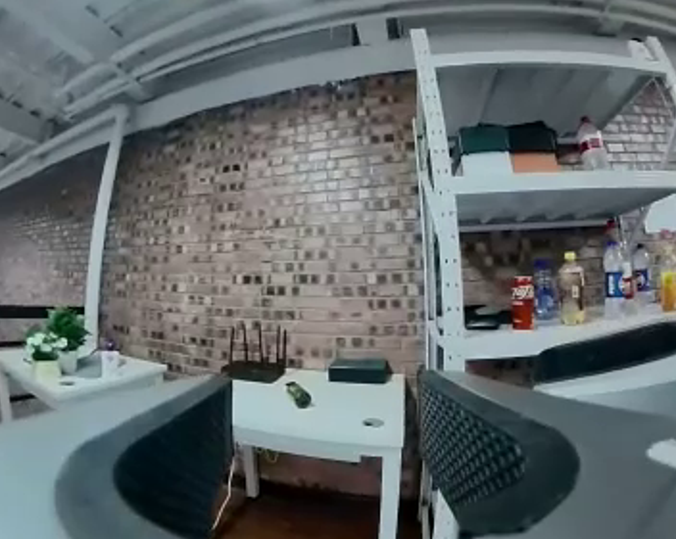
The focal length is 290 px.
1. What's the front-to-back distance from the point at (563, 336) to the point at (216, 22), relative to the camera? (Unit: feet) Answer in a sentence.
Depth difference is 2.6 feet.
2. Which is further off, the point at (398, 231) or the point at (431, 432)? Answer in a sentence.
The point at (398, 231) is more distant.
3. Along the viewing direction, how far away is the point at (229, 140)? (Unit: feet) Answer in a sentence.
Its depth is about 5.4 feet.
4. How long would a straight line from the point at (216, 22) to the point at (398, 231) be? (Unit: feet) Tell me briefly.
Straight line: 5.9 feet.
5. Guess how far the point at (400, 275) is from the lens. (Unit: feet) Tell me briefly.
4.4 feet or so.
